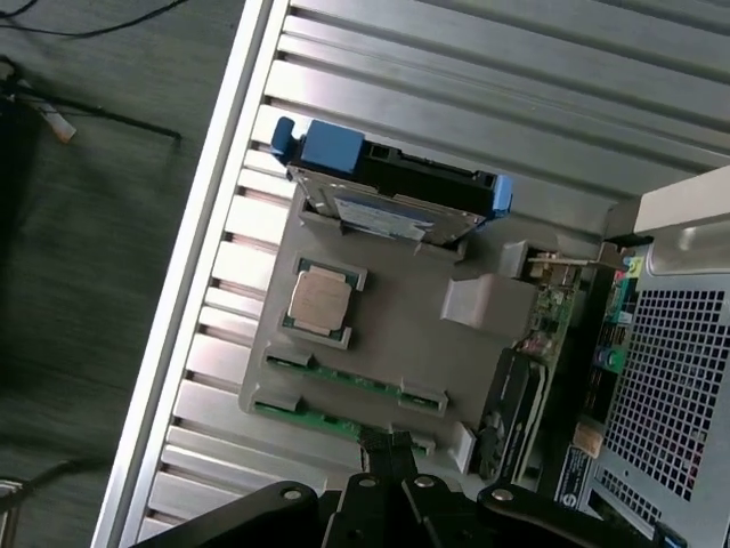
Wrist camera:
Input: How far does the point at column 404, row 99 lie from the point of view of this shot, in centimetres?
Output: Looks like 37.6 centimetres.
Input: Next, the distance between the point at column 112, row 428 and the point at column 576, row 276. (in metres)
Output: approx 1.314 metres
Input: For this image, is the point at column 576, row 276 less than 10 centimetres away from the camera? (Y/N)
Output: N.
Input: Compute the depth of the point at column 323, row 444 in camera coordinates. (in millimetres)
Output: About 366 millimetres from the camera.
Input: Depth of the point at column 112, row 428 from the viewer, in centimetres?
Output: Roughly 122.1 centimetres.
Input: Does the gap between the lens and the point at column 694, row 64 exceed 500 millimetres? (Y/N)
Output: N.
